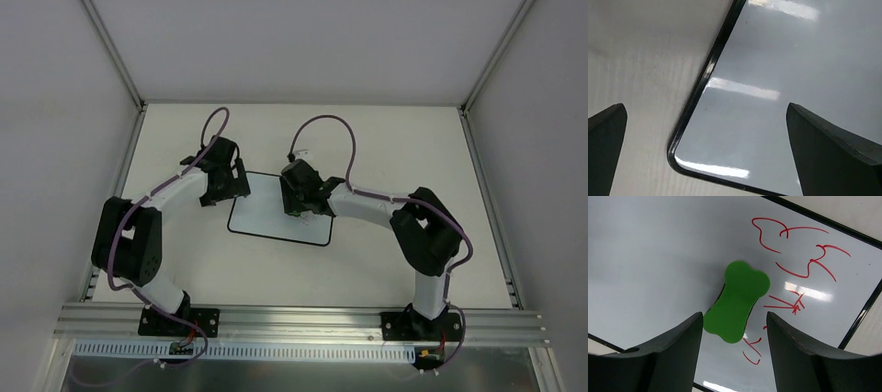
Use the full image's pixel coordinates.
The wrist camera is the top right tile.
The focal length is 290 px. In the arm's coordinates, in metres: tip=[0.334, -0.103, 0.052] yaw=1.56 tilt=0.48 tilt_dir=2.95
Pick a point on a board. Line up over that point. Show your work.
Board: pixel (825, 44)
Where the gripper would land: (700, 76)
Gap right in the picture: about 0.082 m
Gap up in the picture: about 0.020 m
Picture right, in the arm's axes = (cos(yaw), sin(yaw)) = (cos(1.56), sin(1.56)) = (0.011, 1.000)
Picture up, in the arm's axes = (-sin(yaw), cos(yaw)) = (-1.000, 0.011)
Move = gap right * picture right + gap up * picture up = 0.082 * (0.011, 1.000) + 0.020 * (-1.000, 0.011) = (-0.019, 0.082) m
New position = tip + move = (0.334, -0.103) + (-0.019, 0.082) = (0.315, -0.021) m
Length of the move = sqrt((-0.019)^2 + 0.082^2) = 0.084 m
Lined up before the move (within 0.02 m)? 0.084 >= 0.02, so no
